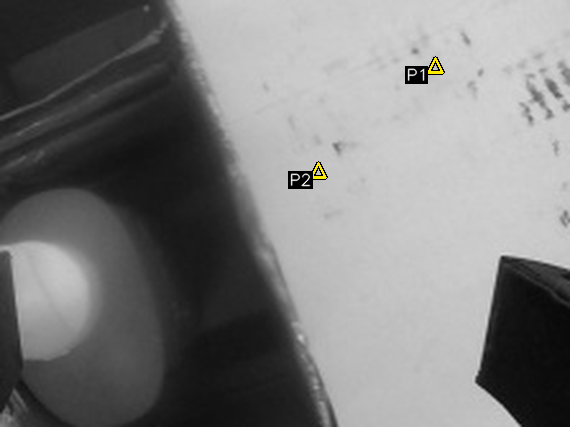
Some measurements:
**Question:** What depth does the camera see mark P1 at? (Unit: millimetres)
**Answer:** 364 millimetres

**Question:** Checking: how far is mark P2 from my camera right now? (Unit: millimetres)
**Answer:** 351 millimetres

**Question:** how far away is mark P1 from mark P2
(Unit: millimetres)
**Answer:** 97 millimetres

